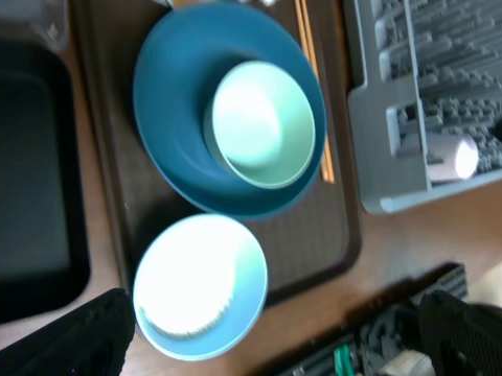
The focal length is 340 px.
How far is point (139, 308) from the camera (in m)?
0.263
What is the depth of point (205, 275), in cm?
31.8
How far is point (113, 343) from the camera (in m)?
0.088
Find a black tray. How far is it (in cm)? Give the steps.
Position in the image: (15, 266)
Opposite edges: (14, 43), (14, 319)
Size in pixels = 319 - 43 = 276 px
Real size ≈ 19.2 cm
Depth = focal length × real size / size in pixels = 340 × 19.2 / 276 = 23.7 cm
